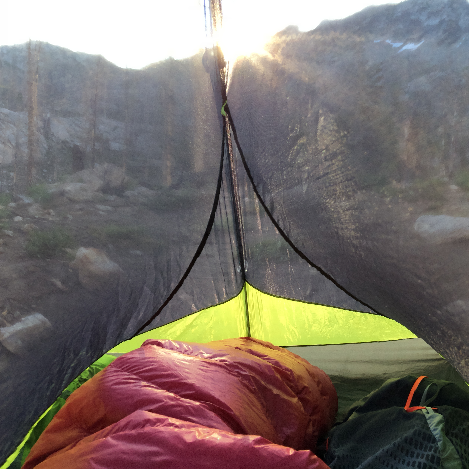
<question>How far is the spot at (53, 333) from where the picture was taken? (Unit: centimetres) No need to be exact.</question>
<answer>The depth is 403 centimetres.</answer>
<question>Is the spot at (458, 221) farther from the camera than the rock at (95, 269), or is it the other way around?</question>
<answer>I think the rock at (95, 269).</answer>
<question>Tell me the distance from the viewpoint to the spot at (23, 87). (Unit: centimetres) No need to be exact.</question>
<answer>I'd say 371 centimetres.</answer>
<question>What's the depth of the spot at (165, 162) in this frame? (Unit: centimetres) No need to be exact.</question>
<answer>Close to 505 centimetres.</answer>
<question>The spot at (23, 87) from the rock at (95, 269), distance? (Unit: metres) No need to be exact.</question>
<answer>They're about 1.62 metres apart.</answer>
